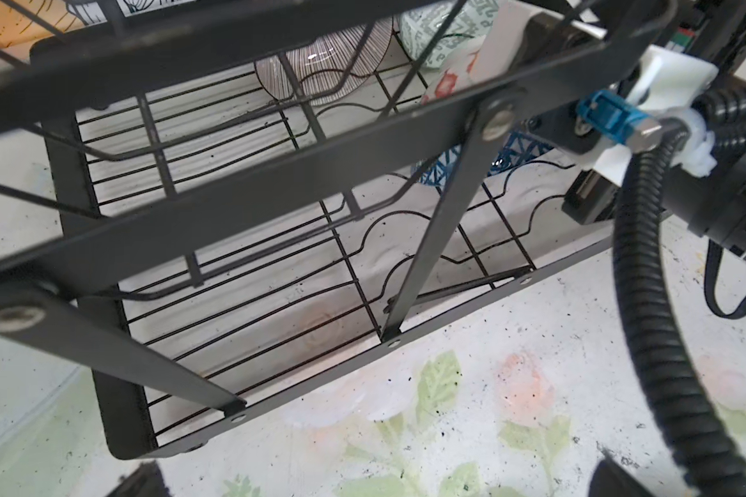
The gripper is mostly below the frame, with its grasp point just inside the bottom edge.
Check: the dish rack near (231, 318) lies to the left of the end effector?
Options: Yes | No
Yes
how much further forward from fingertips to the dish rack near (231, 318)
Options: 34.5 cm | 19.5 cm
19.5 cm
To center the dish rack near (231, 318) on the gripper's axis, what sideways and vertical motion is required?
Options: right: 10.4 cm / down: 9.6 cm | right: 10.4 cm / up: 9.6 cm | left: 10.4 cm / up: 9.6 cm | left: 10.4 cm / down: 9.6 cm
left: 10.4 cm / down: 9.6 cm
